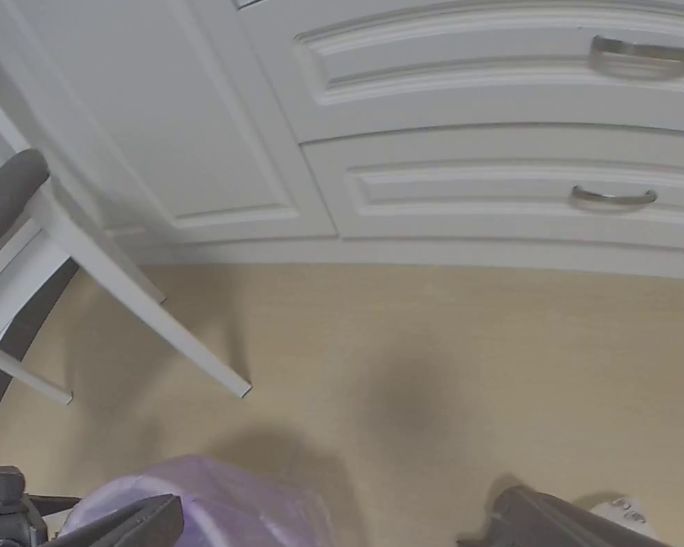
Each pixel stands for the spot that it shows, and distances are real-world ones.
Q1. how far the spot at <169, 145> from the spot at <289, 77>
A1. around 9.7 in

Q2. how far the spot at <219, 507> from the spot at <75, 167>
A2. around 28.2 in

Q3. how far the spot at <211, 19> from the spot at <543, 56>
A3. around 13.9 in

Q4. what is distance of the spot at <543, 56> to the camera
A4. around 11.7 in

